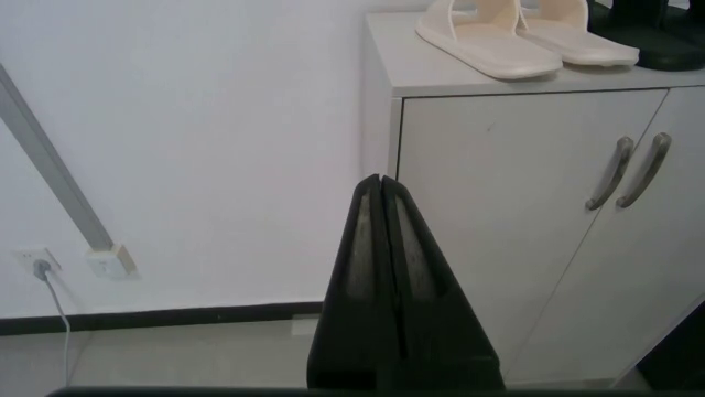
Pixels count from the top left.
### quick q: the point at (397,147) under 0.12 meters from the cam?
No.

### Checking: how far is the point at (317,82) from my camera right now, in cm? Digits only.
51.9

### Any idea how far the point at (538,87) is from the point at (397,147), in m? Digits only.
0.118

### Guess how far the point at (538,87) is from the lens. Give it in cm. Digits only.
27.9

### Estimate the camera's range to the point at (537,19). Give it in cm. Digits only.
35.3

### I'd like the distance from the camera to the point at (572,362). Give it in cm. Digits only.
59.8

